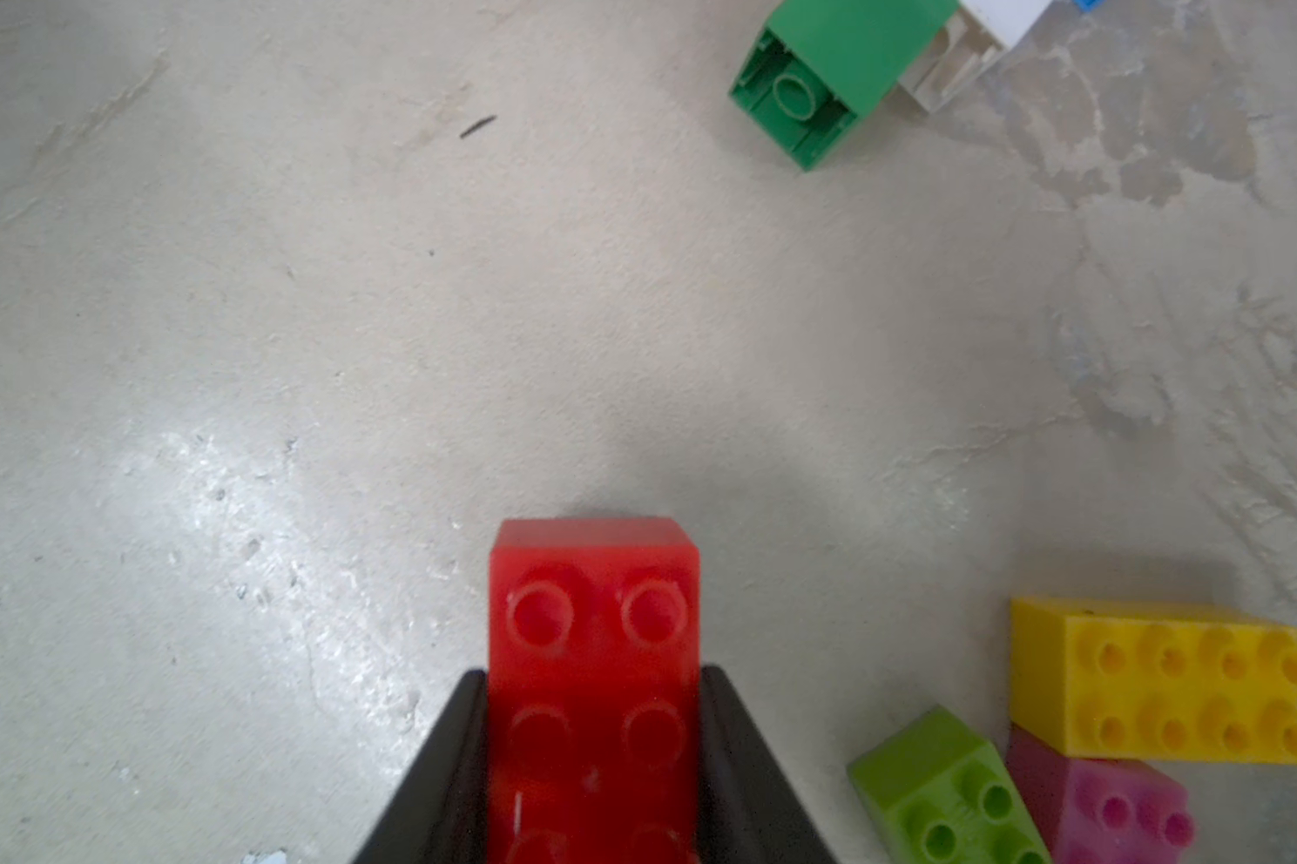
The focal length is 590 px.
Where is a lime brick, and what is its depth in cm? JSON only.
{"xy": [947, 810], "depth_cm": 14.3}
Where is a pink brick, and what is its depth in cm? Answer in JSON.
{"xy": [1108, 827], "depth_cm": 14.1}
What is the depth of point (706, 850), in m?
0.085
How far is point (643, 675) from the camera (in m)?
0.088
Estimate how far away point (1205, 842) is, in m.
0.167
